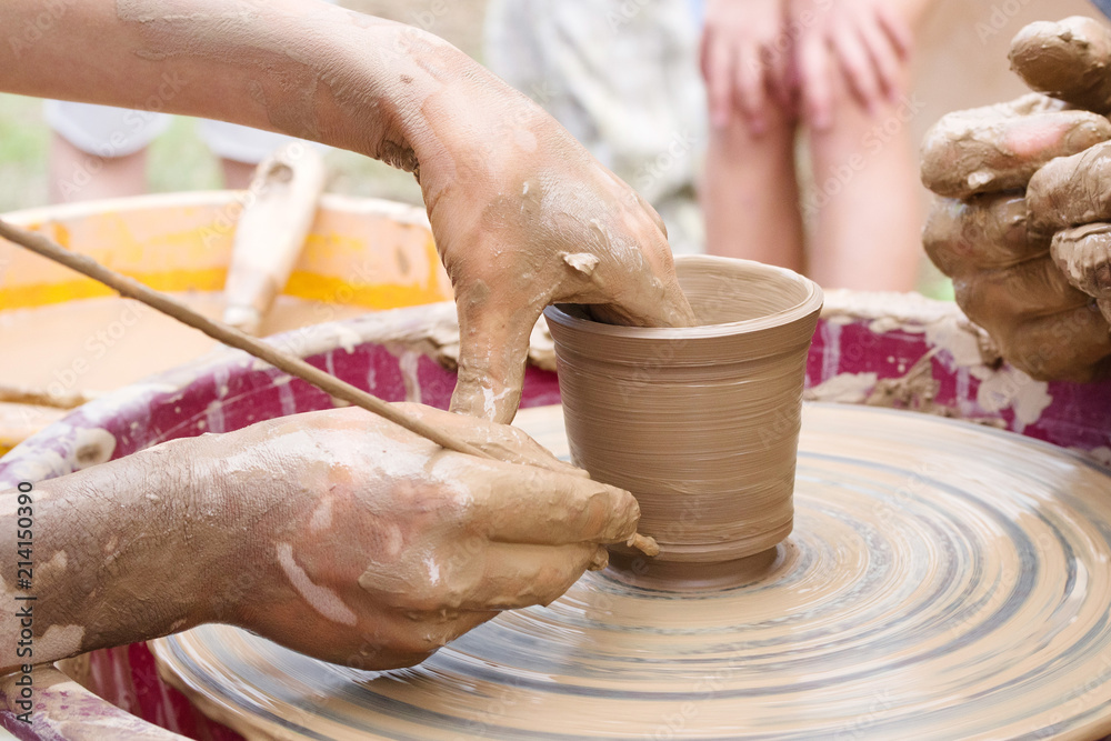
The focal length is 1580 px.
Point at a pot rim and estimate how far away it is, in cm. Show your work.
Pixel: (704, 330)
Edges: (549, 321), (822, 294)
Size in pixels = √((822 - 549)² + (321 - 294)²) = 274 px
True size ≈ 7.7 cm
Depth = focal length · true size / size in pixels = 1580 · 7.7 / 274 = 44.4 cm
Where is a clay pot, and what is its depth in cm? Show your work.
Pixel: (696, 410)
Edges: (684, 572), (709, 257)
Size in pixels = √((709 - 684)² + (572 - 257)²) = 316 px
True size ≈ 9.0 cm
Depth = focal length · true size / size in pixels = 1580 · 9.0 / 316 = 45.0 cm
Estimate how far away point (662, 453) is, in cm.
44.6
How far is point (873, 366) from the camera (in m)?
0.61
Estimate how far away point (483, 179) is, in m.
0.43
